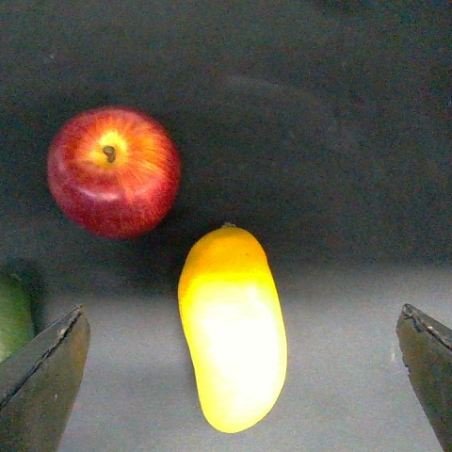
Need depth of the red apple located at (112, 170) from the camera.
About 21.4 cm from the camera.
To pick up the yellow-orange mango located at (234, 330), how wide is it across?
About 5.7 cm across.
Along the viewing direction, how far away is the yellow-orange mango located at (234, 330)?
It's 20.2 cm away.
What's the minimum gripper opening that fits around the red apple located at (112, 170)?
Looks like 7.9 cm.
